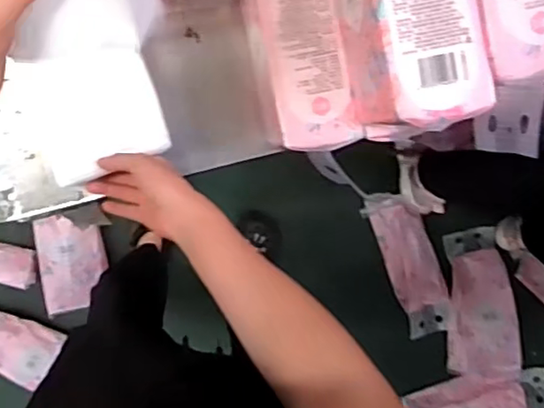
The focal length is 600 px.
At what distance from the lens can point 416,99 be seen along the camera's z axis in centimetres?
50.3

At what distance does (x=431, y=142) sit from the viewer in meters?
1.27

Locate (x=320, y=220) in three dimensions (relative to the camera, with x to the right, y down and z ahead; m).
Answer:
(0.111, 0.035, 1.435)

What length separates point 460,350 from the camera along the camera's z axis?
58.67 inches

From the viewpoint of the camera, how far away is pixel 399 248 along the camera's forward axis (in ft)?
4.72

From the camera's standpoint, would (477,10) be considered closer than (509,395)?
Yes

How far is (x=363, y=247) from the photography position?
4.783 ft

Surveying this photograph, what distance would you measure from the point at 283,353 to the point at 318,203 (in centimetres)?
97.5

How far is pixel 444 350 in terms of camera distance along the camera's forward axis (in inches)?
59.21

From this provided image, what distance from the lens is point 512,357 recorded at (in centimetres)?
149.1

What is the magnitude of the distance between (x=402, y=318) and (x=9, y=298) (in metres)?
0.92

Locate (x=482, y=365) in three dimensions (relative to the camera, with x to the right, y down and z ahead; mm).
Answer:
(490, 371, 1495)

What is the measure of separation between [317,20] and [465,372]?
44.78 inches

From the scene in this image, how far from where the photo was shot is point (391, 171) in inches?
55.50

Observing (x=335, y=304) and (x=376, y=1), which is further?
(x=335, y=304)

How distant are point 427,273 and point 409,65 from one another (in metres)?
1.00

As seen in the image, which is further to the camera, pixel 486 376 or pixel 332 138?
pixel 486 376

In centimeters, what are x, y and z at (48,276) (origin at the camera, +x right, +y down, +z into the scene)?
(-48.5, 15.4, 129.4)

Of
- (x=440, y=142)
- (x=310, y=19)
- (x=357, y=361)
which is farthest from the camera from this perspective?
(x=440, y=142)

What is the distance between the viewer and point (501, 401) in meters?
1.53

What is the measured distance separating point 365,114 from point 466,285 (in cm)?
93.3

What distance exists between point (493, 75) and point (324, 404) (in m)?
0.30

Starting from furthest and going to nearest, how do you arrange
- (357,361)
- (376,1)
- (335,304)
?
1. (335,304)
2. (376,1)
3. (357,361)
